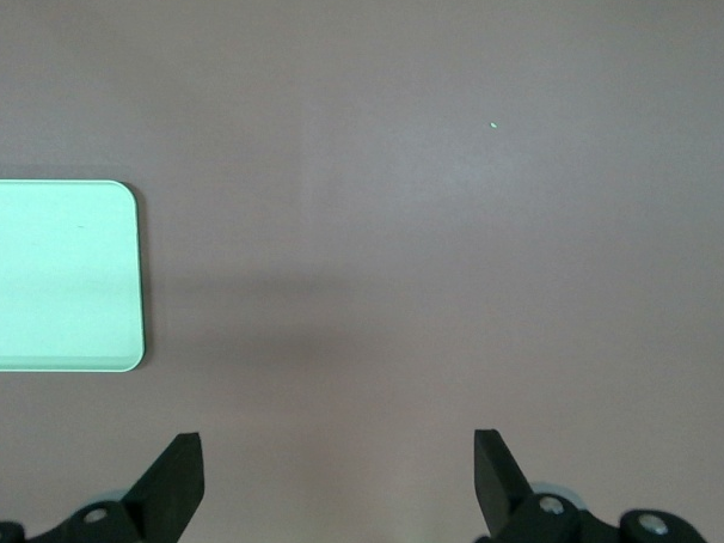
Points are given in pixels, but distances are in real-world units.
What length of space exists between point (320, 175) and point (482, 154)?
0.712ft

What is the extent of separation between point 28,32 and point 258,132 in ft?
1.063

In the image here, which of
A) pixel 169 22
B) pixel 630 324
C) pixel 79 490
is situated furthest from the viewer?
pixel 79 490

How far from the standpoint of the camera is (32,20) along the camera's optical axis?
604 mm

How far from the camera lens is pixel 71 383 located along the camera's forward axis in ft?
2.209

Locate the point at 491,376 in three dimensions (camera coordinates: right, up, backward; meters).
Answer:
(0.185, -0.149, -0.655)

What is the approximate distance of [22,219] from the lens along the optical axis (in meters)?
0.635

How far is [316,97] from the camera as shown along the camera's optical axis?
608mm

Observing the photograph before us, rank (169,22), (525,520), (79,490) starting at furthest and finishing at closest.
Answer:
1. (79,490)
2. (169,22)
3. (525,520)

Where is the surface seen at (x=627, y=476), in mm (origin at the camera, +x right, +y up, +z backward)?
(393, -303, -671)

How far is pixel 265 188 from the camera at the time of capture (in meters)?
0.626

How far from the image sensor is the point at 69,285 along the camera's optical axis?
0.647 m

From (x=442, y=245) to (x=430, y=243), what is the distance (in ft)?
0.055

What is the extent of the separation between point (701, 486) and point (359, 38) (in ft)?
2.636

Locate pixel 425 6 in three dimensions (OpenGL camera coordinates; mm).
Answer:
(82, 340, -588)

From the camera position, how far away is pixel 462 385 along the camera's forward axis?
658 mm

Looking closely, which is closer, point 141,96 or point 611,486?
point 141,96

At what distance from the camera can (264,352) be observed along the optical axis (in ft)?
2.162

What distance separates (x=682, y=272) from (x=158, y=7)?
2.581 feet

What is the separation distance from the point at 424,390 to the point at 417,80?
424 millimetres

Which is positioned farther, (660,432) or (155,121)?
(660,432)

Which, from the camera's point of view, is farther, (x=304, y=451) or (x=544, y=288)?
(x=304, y=451)

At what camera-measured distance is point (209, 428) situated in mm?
678
